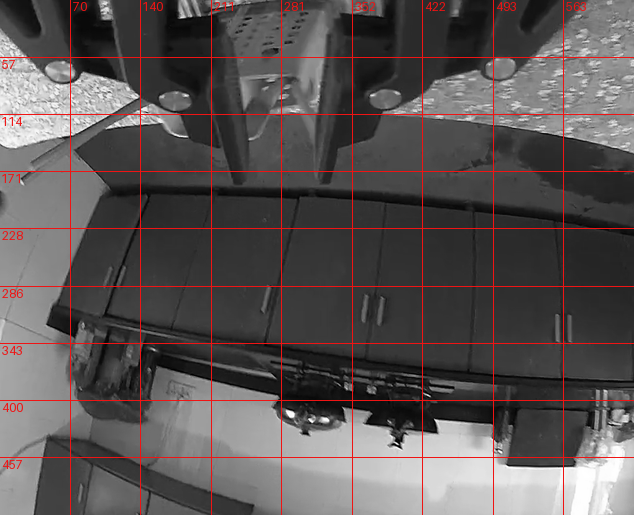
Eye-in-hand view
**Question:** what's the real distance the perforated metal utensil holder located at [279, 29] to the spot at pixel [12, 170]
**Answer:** Close to 1.70 m.

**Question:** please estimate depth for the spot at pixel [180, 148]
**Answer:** Depth: 1.58 m.

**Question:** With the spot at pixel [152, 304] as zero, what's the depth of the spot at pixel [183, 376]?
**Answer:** About 0.43 m further away.

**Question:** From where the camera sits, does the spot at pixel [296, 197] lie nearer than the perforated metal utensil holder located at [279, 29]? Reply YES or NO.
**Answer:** NO

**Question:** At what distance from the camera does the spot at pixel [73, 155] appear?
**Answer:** Roughly 1.69 m from the viewpoint.

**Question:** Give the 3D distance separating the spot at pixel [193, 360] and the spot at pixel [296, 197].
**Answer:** My estimate is 1.06 m.

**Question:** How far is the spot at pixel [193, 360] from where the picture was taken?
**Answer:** I'd estimate 1.99 m.

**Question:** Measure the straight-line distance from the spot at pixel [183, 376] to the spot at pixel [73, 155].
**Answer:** They're about 1.37 m apart.

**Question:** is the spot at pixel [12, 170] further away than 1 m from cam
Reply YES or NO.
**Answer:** YES

